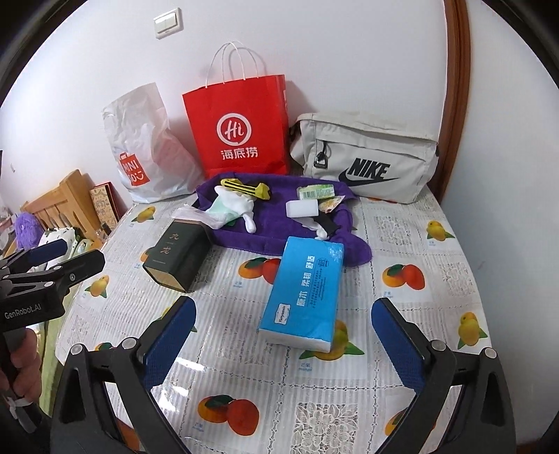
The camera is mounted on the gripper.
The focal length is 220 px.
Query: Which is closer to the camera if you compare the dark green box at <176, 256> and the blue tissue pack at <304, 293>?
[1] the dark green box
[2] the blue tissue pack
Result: 2
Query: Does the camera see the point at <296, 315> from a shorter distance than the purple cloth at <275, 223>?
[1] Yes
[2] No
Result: 1
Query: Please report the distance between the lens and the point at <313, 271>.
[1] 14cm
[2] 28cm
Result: 2
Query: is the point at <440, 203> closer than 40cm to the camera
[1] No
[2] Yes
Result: 1
